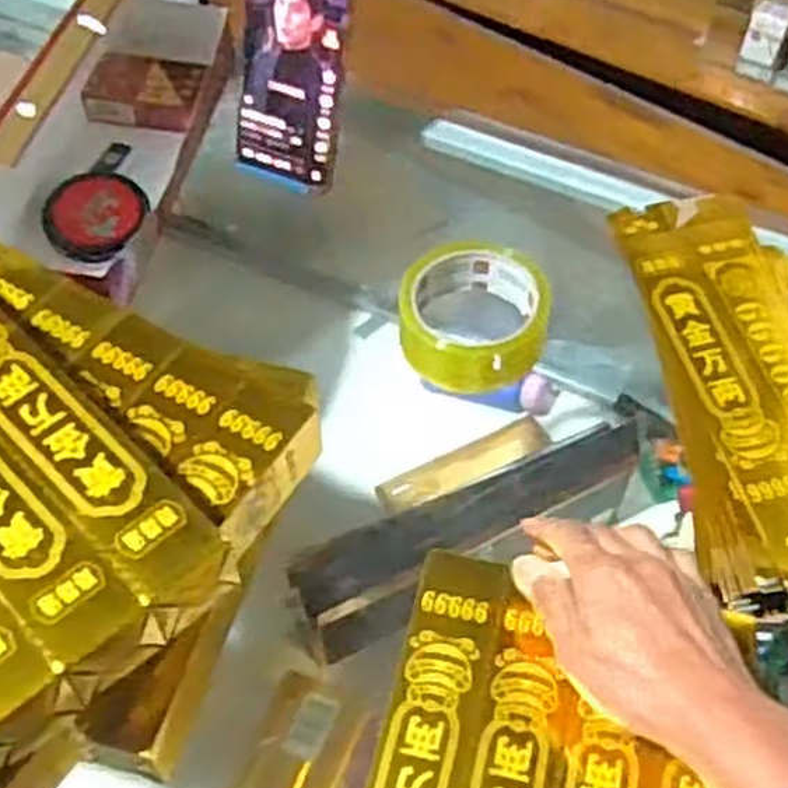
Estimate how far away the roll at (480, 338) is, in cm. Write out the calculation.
Edges: (469, 241), (469, 398)
Physical size ≈ 10.0 cm
Apparent size = 398 - 241 = 157 px
Focal length ≈ 1050 px
Distance = focal length · physical size / apparent size = 1050 · 10.0 / 157 = 66.9 cm
